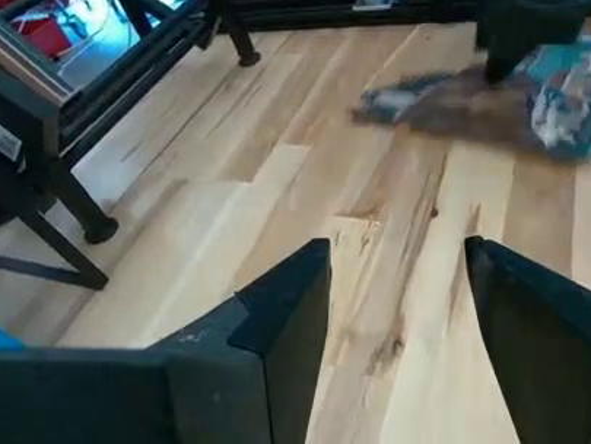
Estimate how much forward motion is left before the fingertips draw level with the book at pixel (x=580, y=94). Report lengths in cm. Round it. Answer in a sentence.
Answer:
Along the gripper's pointing direction, the book at pixel (x=580, y=94) lies ahead of the fingertips by 31cm.
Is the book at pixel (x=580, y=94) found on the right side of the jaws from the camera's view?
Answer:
Yes
